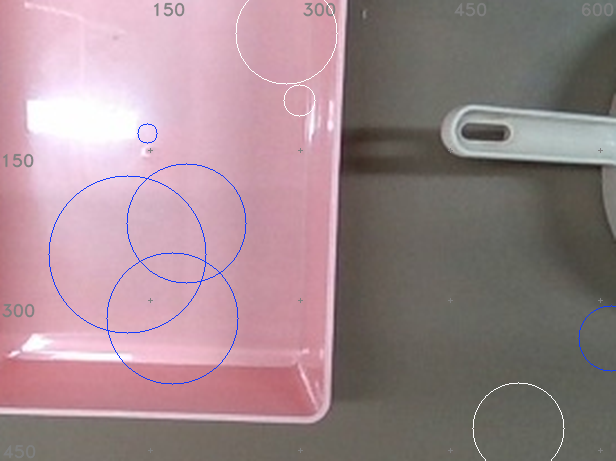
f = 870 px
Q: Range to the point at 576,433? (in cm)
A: 65.2 cm
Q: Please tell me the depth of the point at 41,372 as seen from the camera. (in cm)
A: 58.4 cm
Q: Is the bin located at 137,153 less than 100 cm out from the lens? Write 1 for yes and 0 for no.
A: 1
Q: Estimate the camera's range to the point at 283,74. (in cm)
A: 61.3 cm
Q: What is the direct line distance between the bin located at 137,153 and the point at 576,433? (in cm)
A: 37.5 cm
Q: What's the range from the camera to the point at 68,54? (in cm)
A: 59.7 cm
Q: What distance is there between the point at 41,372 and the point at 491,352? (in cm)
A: 32.0 cm
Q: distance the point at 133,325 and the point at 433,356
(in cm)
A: 21.7 cm
